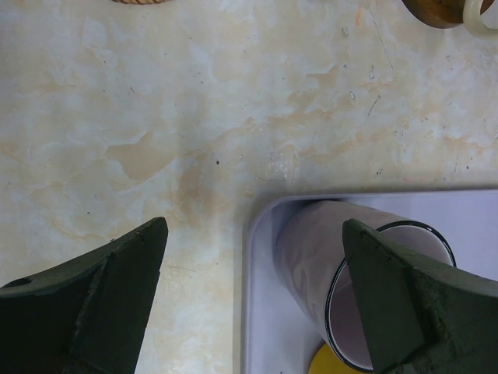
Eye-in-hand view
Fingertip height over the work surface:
8 centimetres
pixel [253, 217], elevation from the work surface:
0 centimetres
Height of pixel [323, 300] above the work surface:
9 centimetres
